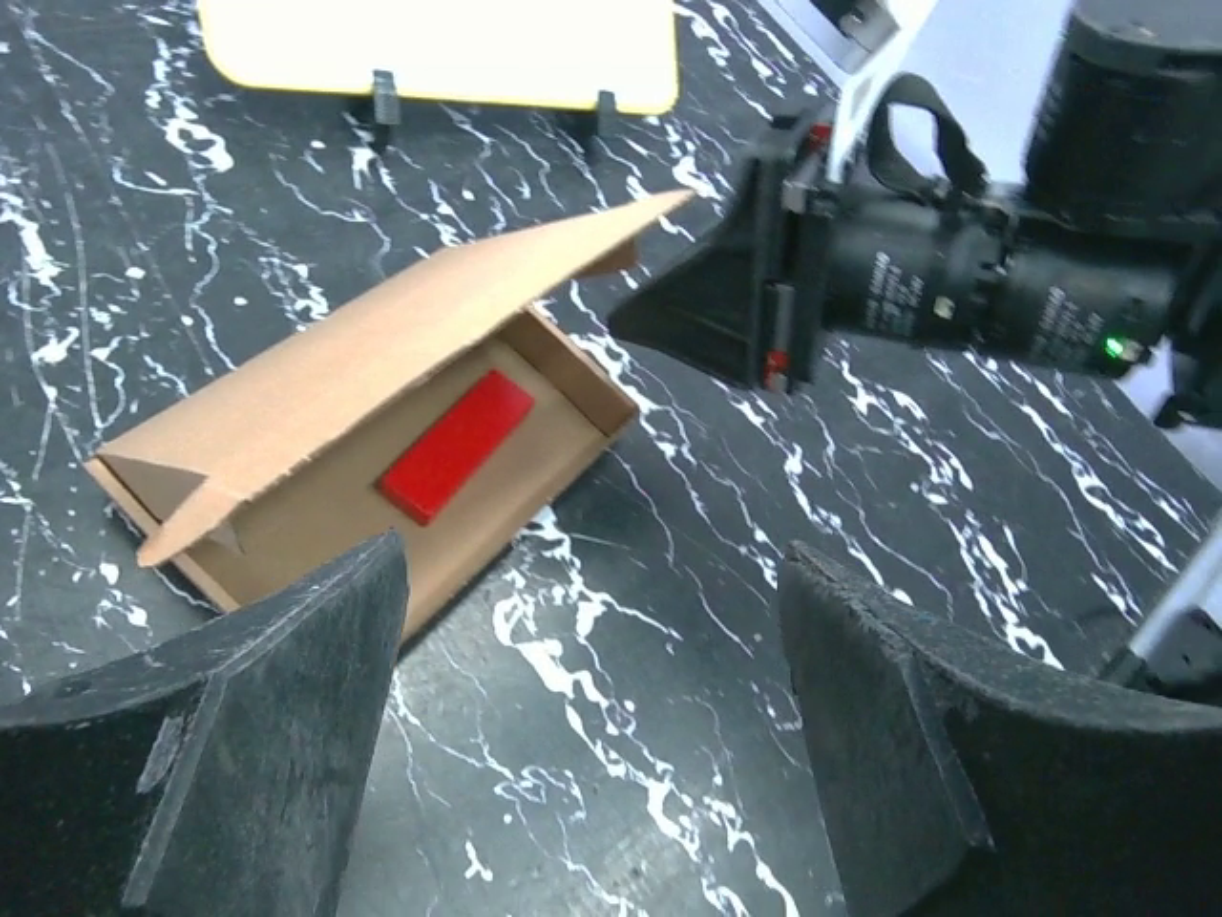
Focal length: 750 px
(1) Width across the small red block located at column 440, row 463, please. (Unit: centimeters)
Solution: 2.9 cm.
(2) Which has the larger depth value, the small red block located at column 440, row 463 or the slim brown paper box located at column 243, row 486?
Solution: The small red block.
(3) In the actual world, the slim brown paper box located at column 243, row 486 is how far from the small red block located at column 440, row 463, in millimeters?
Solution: 165 mm.
